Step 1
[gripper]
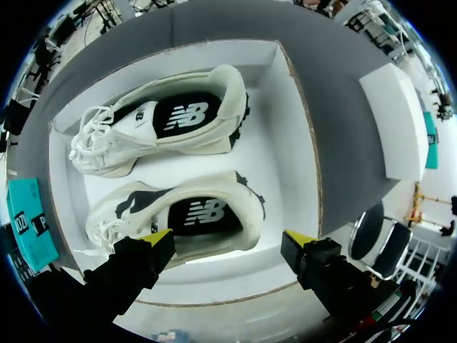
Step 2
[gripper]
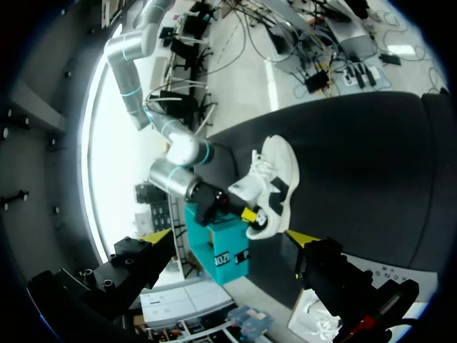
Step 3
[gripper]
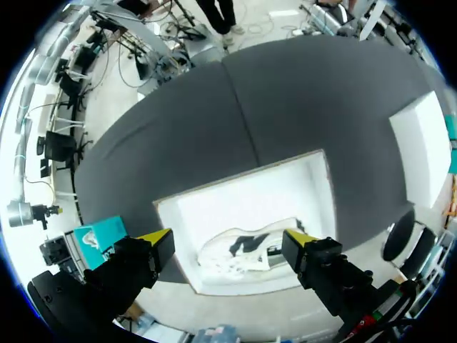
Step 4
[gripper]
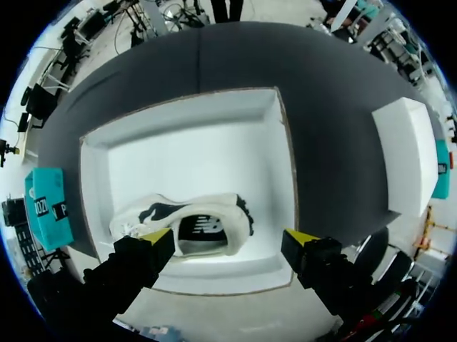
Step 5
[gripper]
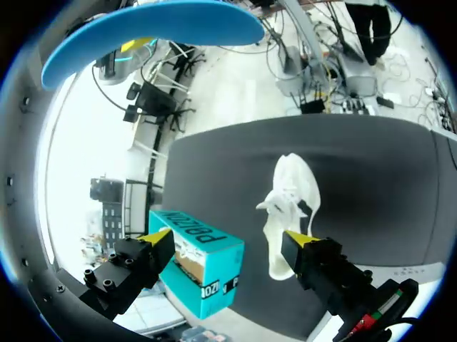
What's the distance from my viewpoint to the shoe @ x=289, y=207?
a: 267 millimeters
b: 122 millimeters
a
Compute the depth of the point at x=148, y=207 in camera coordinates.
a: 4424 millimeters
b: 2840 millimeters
b
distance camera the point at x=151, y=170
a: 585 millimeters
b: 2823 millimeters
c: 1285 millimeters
b
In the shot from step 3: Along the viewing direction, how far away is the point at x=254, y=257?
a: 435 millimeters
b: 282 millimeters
b
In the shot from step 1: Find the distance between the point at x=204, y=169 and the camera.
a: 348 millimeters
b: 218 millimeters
b
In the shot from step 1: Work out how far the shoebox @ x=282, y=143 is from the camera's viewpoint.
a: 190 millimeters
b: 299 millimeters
a
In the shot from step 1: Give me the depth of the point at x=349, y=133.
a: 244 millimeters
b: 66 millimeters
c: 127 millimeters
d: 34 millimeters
a
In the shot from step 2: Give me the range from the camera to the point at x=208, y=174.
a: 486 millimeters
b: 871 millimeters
b
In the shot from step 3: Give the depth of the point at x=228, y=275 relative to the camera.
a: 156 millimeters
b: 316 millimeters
b
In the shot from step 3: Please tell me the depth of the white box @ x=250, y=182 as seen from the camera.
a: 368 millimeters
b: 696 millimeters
a
